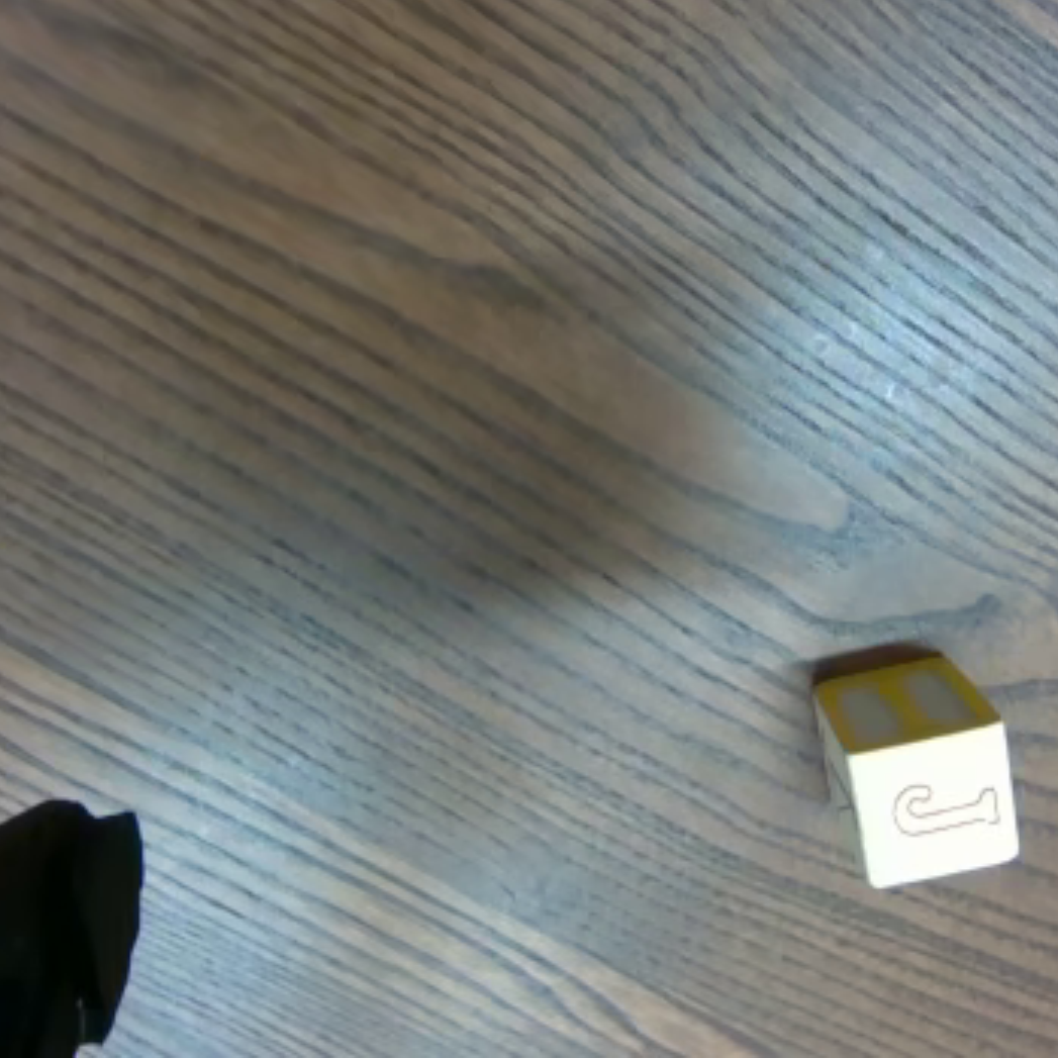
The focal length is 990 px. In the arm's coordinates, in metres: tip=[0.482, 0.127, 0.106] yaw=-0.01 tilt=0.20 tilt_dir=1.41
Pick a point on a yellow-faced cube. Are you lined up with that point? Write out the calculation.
Yellow-faced cube: at (907, 723)
Going straight down, the gripper lands at: (572, 542)
Gap right in the image ≈ 0.063 m
Gap up in the image ≈ -0.029 m
Image right, in the arm's axes = (cos(yaw), sin(yaw)) = (cos(-0.01), sin(-0.01)) = (1.000, -0.010)
Image up, in the arm's axes = (-sin(yaw), cos(yaw)) = (0.010, 1.000)
Move = gap right × image right + gap up × image up = 0.063 × (1.000, -0.010) + (-0.029) × (0.010, 1.000) = (0.063, -0.030) m
Goal = tip + move = (0.482, 0.127) + (0.063, -0.030) = (0.545, 0.097) m
Length of the move = √(0.063² + (-0.030)²) = 0.070 m
Lined up (within 0.02 m)? 0.070 ≥ 0.02, so no
